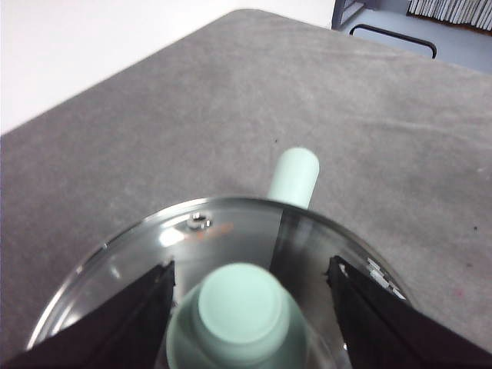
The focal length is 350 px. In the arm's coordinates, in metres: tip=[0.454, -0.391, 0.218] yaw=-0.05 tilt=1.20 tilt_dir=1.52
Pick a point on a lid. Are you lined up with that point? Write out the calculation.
Lid: pixel (205, 234)
Spot straight below the gripper: (254, 268)
Error right in the image: about -0.028 m
Error up in the image: about 0.053 m
Image right, in the arm's axes = (cos(yaw), sin(yaw)) = (cos(-0.05), sin(-0.05)) = (0.999, -0.050)
Image up, in the arm's axes = (-sin(yaw), cos(yaw)) = (0.050, 0.999)
Move = error right * image right + error up * image up = -0.028 * (0.999, -0.050) + 0.053 * (0.050, 0.999) = (-0.025, 0.054) m
New position = tip + move = (0.454, -0.391) + (-0.025, 0.054) = (0.429, -0.337) m
Length of the move = sqrt((-0.025)^2 + 0.054^2) = 0.060 m
Lined up (within 0.02 m)? 0.060 >= 0.02, so no
